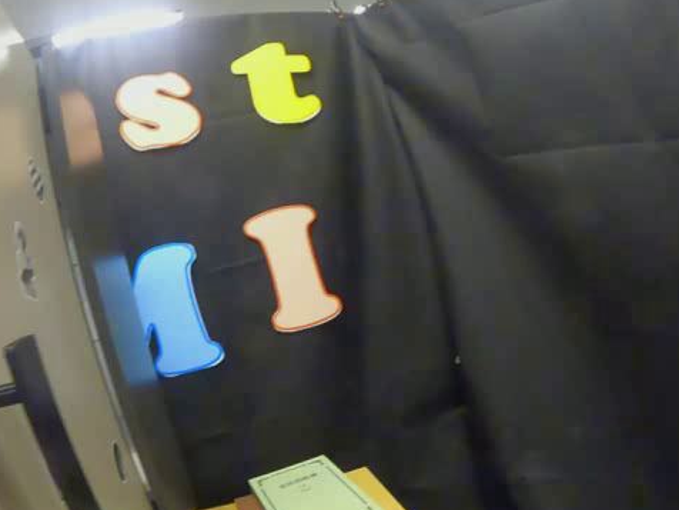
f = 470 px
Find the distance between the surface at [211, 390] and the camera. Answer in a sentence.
The camera is separated from the surface at [211, 390] by 84.8 cm.
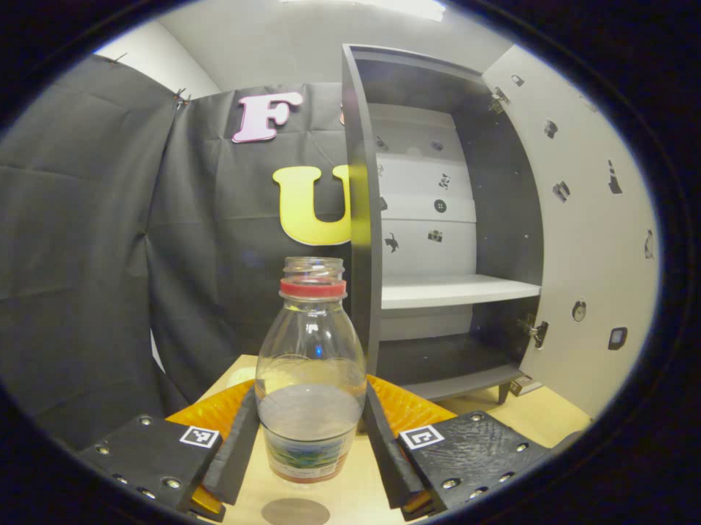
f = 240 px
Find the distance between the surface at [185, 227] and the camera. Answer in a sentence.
The camera is separated from the surface at [185, 227] by 65.8 cm.
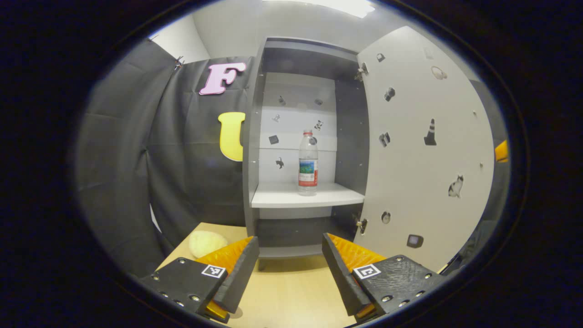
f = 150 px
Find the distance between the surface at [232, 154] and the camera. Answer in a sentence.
The camera is separated from the surface at [232, 154] by 72.0 cm.
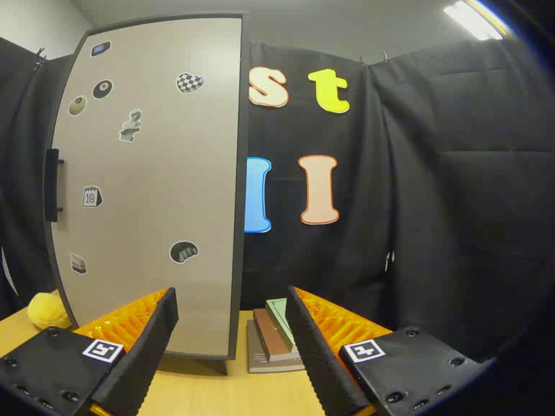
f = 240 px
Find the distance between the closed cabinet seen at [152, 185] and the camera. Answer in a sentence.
The camera is separated from the closed cabinet seen at [152, 185] by 32.5 cm.
